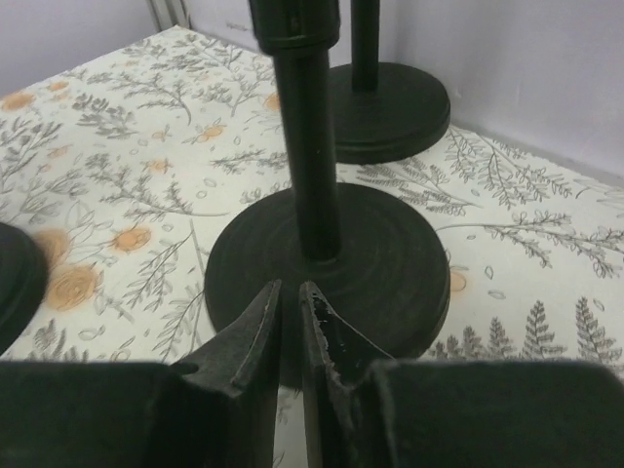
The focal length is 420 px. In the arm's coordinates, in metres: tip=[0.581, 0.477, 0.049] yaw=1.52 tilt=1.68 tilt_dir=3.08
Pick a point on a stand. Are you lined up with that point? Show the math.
Stand: at (392, 106)
Where the gripper would land if it went straight down: (296, 326)
Offset right in the image ≈ 0.062 m
Offset up in the image ≈ 0.155 m
Image right, in the arm's axes = (cos(yaw), sin(yaw)) = (cos(1.52), sin(1.52)) = (0.051, 0.999)
Image up, in the arm's axes = (-sin(yaw), cos(yaw)) = (-0.999, 0.051)
Move = offset right * image right + offset up * image up = 0.062 * (0.051, 0.999) + 0.155 * (-0.999, 0.051) = (-0.152, 0.070) m
Goal = tip + move = (0.581, 0.477) + (-0.152, 0.070) = (0.429, 0.547) m
Distance to move = sqrt((-0.152)^2 + 0.070^2) = 0.167 m
Lined up (within 0.02 m)? 0.167 >= 0.02, so no
